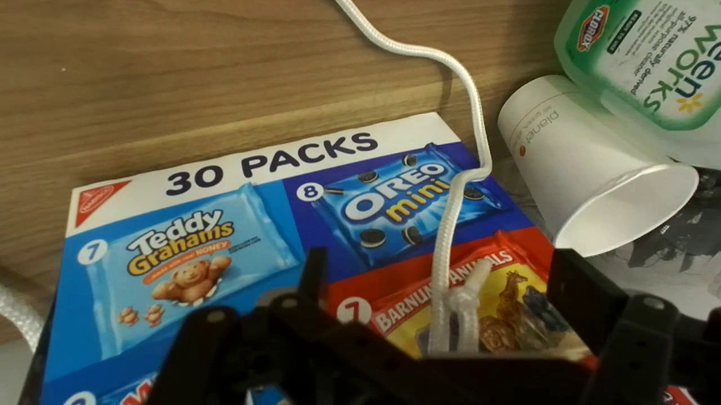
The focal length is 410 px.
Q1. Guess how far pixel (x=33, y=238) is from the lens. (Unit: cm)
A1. Looks like 27.1 cm.

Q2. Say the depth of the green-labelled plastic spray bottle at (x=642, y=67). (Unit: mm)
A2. About 213 mm.

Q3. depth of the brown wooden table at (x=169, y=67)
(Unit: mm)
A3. I'd say 221 mm.

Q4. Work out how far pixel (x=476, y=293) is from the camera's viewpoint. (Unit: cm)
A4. The camera is 17.5 cm from pixel (x=476, y=293).

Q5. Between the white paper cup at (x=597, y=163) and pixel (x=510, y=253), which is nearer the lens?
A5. Pixel (x=510, y=253) sits closer.

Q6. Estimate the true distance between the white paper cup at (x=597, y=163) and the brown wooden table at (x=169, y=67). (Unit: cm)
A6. I get 23.8 cm.

